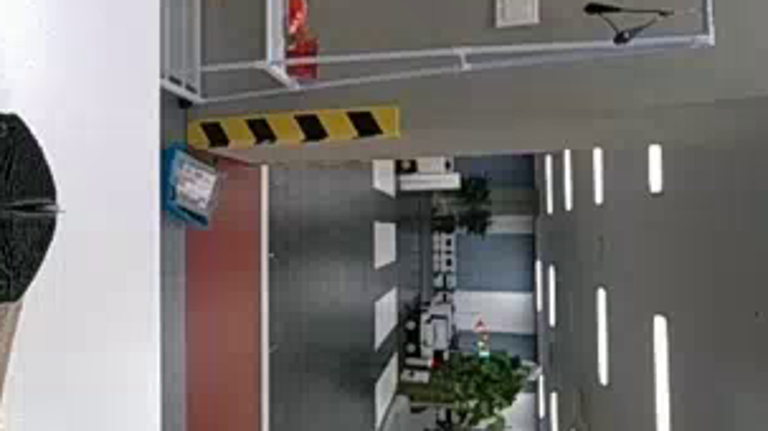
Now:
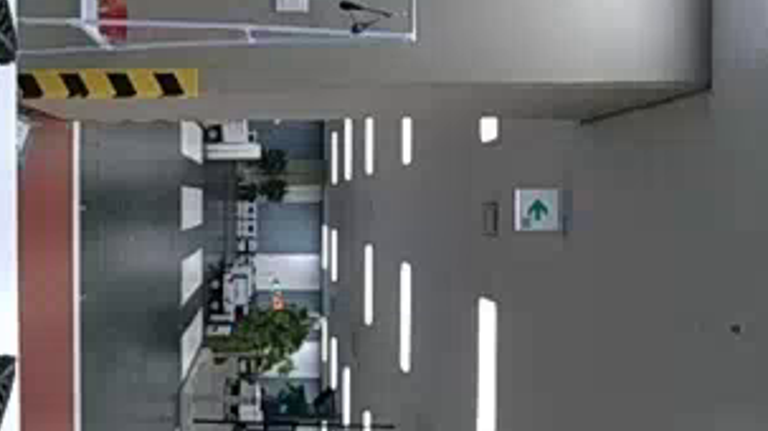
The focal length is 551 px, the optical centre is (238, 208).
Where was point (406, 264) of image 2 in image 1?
[661, 319]
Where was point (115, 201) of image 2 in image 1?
[306, 242]
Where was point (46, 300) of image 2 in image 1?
[234, 353]
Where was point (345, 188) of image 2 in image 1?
[565, 220]
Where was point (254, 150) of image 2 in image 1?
[453, 180]
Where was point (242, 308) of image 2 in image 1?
[441, 352]
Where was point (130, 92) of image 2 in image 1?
[321, 135]
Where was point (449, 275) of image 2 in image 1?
[734, 339]
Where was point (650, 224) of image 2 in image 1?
out of view
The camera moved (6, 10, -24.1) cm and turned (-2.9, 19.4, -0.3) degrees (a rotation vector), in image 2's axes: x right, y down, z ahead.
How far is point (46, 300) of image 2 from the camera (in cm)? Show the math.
In image 1: (234, 353)
Lens distortion: small
With the camera's turn undone = (234, 353) rotated by (2.9, -19.4, 0.3) degrees = (40, 331)
Parallax in y = 331 - 300 = 31 px
Pixels from centre = 331 - 208 = 123 px
Depth = (focal length · move down - pixels from centre · move ahead) / parallax = (551 · 10 - 123 · (-24.1)) / 31 = (5510 - (-2964.3)) / 31 = 8474.3 / 31 = 273.4 cm
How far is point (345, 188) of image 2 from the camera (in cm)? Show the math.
In image 1: (565, 220)
Lens distortion: small
With the camera's turn undone = (565, 220) rotated by (2.9, -19.4, 0.3) degrees = (348, 193)
Parallax in y = 193 - 188 = 5 px, too small to triangulate
Depth by eye ≈ 949.5 cm
